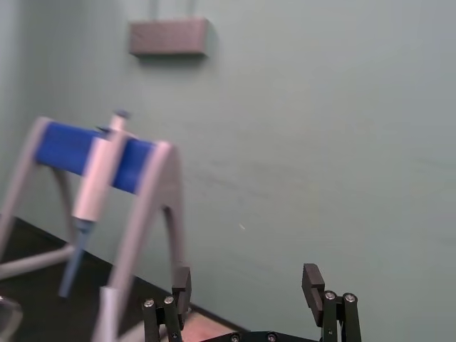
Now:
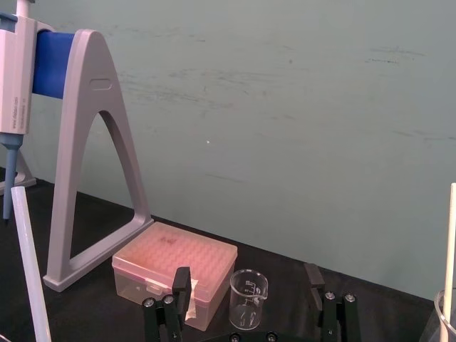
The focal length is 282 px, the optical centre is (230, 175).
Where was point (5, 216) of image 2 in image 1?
[64, 294]
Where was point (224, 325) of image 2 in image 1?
out of view
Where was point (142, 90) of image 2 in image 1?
[186, 173]
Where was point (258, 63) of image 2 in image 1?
[295, 160]
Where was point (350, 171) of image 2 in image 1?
[385, 269]
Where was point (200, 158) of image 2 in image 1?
[233, 240]
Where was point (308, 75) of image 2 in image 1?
[341, 174]
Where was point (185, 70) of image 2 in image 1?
[227, 160]
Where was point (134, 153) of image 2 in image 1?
[183, 242]
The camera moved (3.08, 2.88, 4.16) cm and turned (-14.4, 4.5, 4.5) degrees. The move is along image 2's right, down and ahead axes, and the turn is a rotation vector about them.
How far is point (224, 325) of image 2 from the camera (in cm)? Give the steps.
Match in image 1: out of view, so can't triangulate
Estimated depth ≈ 29.1 cm
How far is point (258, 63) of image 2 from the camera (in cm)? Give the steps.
Match in image 1: (295, 160)
Lens distortion: small
With the camera's turn undone = (295, 160) rotated by (14.4, -4.5, -4.5) degrees = (270, 83)
Parallax in y = 83 − 63 = 20 px
Pixels from centre = 83 − 175 = -92 px
Depth = (focal length × move down − pixels from centre × move ahead) / parallax = (282 × 2.88 − (-92) × 4.16) / 20 = (812.16 − (-382.72)) / 20 = 1194.88 / 20 = 59.7 cm
